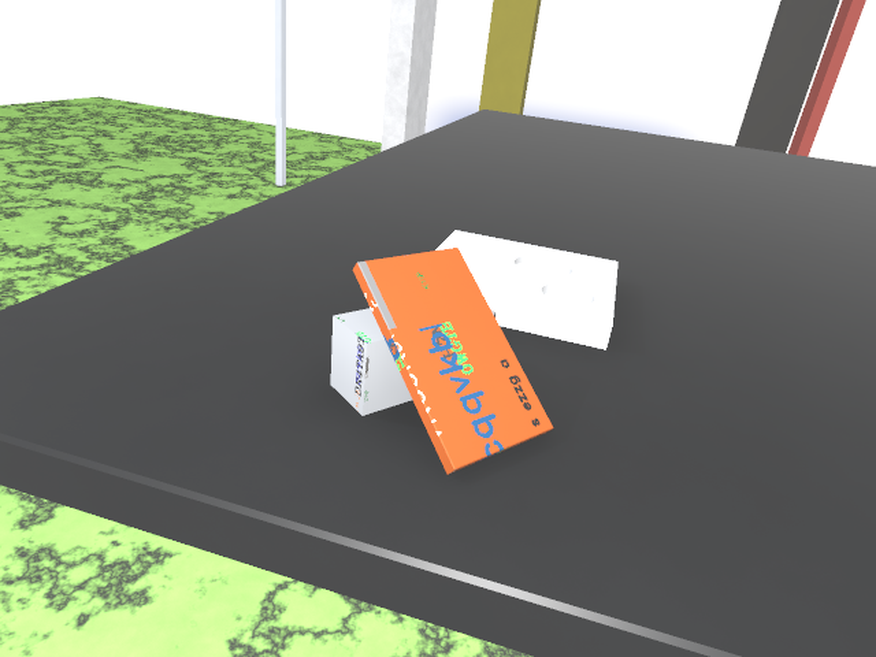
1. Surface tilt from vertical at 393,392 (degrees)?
0°
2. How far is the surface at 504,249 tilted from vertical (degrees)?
90°
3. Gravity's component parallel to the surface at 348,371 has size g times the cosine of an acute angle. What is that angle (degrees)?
0°
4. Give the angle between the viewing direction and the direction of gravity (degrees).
64°
